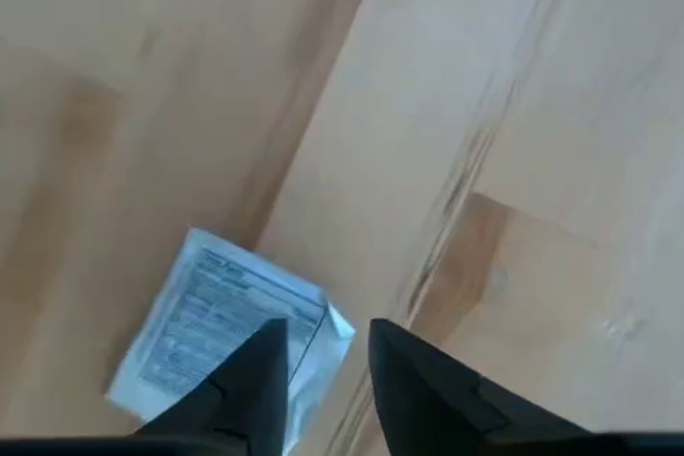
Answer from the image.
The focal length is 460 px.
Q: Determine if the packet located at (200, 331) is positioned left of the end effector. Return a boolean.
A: True
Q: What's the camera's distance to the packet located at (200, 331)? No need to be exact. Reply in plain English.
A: From where the picture was taken, the packet located at (200, 331) is about 5 inches away.
